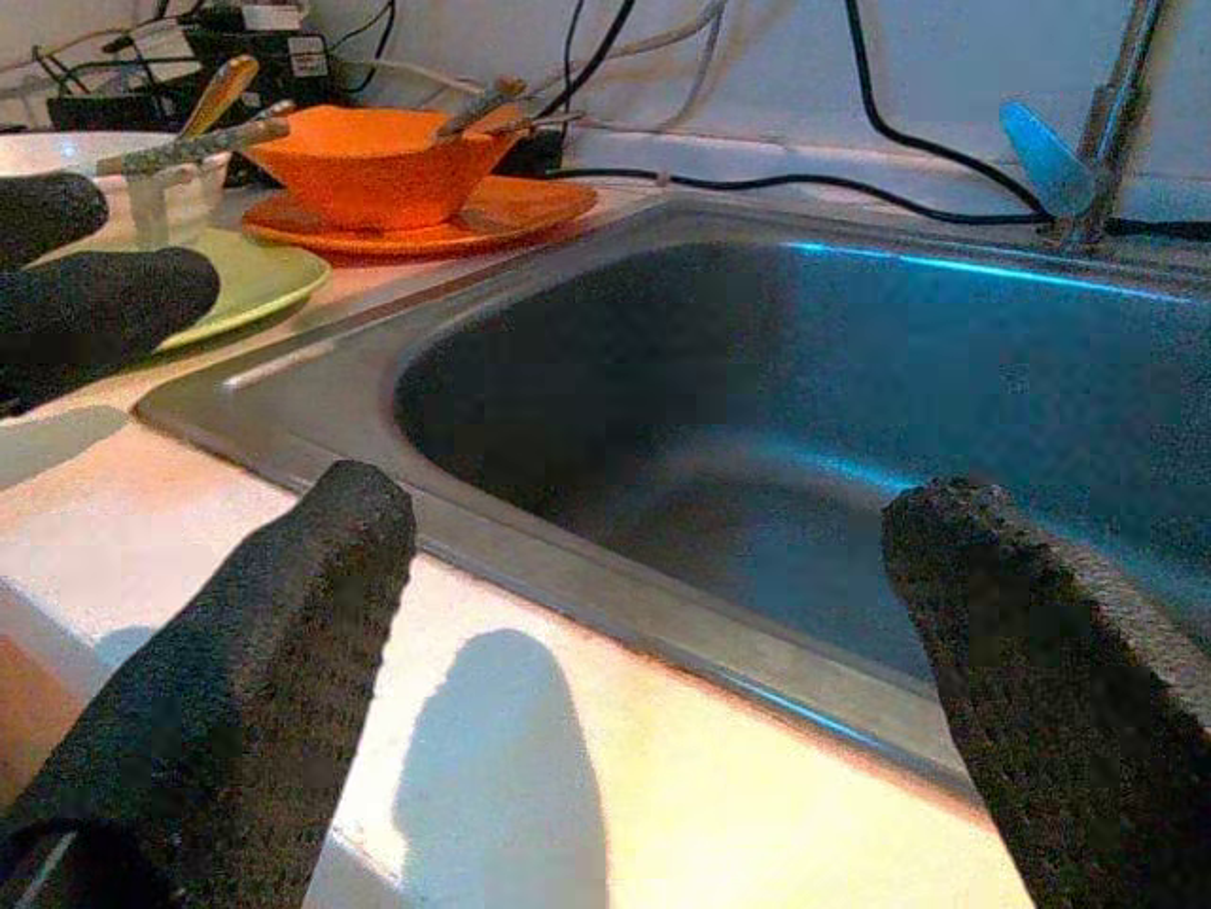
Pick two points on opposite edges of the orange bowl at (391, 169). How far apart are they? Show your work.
True size ≈ 12.7 cm
Edge pixels: (257, 163), (484, 174)
Size in the image = √((484 − 257)² + (174 − 163)²) = 227 px
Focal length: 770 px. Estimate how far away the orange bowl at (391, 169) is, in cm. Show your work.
Depth = focal length × true size / size in the image = 770 × 12.7 / 227 = 43.1 cm
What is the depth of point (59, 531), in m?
0.201
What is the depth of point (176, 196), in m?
0.306
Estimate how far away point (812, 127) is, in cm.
53.2
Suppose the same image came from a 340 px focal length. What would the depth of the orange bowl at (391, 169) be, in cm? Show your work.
Depth = focal length × true size / size in the image = 340 × 12.7 / 227 = 19.0 cm
